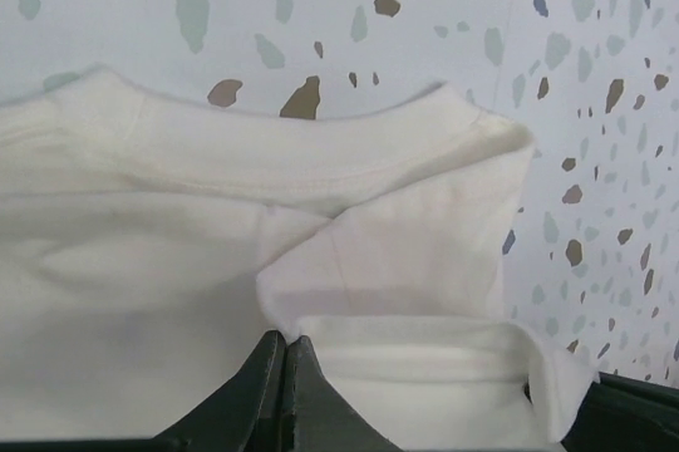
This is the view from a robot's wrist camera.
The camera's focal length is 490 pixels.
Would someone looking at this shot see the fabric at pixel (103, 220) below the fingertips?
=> no
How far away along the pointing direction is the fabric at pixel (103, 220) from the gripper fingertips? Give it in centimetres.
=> 3.2
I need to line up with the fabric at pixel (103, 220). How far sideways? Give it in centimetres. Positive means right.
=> -5.8
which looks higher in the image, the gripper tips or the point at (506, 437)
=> the gripper tips
